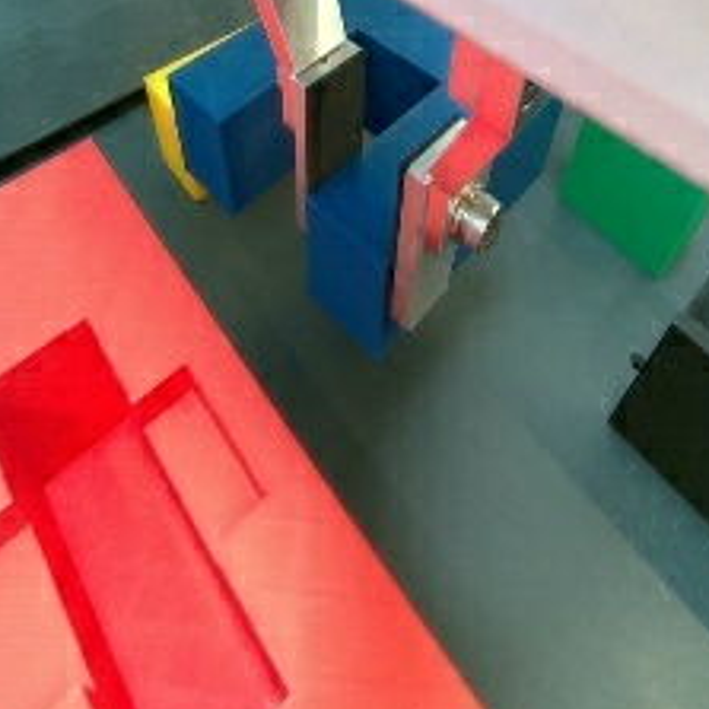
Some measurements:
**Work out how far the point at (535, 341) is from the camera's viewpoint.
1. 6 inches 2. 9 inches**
2. 9 inches

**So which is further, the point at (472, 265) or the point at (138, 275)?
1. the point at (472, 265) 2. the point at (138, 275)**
1. the point at (472, 265)

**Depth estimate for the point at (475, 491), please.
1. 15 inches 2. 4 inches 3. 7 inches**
3. 7 inches

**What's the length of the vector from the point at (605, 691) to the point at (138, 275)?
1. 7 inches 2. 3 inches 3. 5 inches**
1. 7 inches

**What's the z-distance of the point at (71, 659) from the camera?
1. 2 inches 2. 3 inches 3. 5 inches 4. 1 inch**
3. 5 inches

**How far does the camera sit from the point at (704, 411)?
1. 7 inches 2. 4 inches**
1. 7 inches

